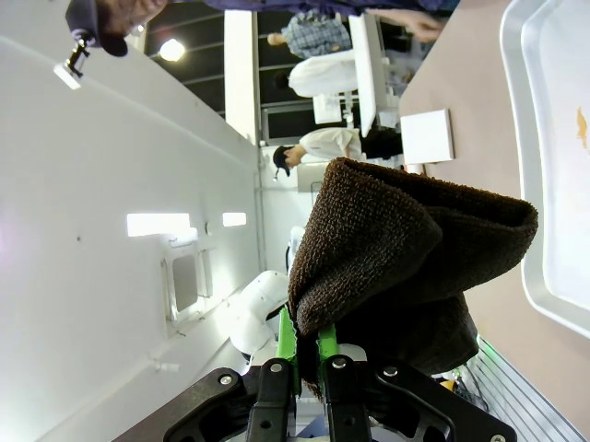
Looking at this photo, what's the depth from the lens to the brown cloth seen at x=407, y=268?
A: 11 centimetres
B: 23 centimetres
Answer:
A: 11 centimetres
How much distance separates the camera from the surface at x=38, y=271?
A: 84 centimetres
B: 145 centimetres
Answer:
B: 145 centimetres
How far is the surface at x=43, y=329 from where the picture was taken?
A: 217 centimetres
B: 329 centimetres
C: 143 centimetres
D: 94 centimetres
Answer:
C: 143 centimetres
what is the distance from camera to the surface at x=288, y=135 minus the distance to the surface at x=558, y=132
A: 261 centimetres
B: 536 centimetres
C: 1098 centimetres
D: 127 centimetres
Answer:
B: 536 centimetres
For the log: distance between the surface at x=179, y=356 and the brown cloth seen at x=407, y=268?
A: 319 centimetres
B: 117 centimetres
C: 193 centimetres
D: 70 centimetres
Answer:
A: 319 centimetres
